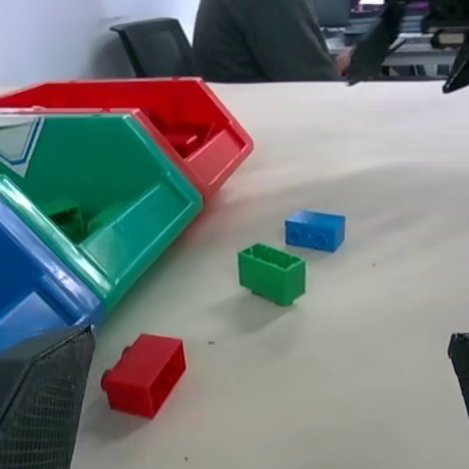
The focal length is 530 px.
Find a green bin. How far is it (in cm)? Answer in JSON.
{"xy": [108, 201], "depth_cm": 33.0}
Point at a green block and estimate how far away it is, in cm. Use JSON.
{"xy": [271, 271], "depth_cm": 26.0}
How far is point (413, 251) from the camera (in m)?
0.306
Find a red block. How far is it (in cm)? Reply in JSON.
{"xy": [150, 368], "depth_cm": 20.6}
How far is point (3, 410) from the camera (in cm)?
6.6
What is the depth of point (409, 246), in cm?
31.1
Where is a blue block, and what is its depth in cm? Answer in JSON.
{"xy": [310, 230], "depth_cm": 31.2}
